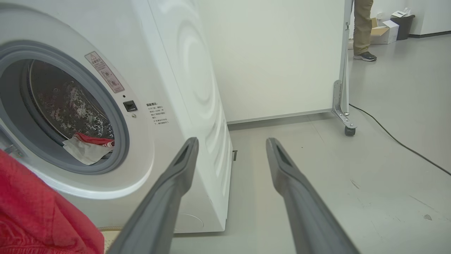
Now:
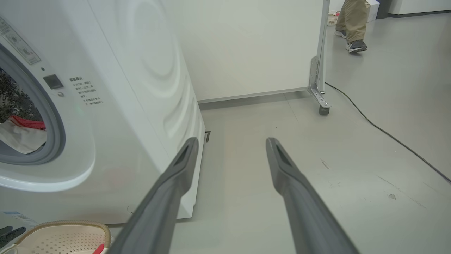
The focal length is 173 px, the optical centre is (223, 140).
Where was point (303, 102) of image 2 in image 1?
[327, 123]
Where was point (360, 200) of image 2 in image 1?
[394, 220]
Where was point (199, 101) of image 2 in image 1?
[228, 122]
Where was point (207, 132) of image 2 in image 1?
[234, 151]
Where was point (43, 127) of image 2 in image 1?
[102, 143]
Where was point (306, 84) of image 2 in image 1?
[330, 106]
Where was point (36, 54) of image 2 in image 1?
[121, 85]
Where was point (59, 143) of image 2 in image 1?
[122, 155]
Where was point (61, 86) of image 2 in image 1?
[135, 109]
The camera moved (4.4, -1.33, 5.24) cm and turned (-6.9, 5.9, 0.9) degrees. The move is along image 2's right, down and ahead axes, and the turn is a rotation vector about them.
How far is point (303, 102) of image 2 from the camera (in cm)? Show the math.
In image 1: (327, 123)
Lens distortion: small
Without the rotation = (327, 123) rotated by (6.9, -5.9, -0.9) degrees = (305, 102)
Parallax in x = 305 − 303 = 2 px, too small to triangulate
Depth by eye ≈ 94.8 cm
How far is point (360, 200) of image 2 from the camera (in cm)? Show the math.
In image 1: (394, 220)
Lens distortion: too large to triangulate
Depth by eye ≈ 50.1 cm
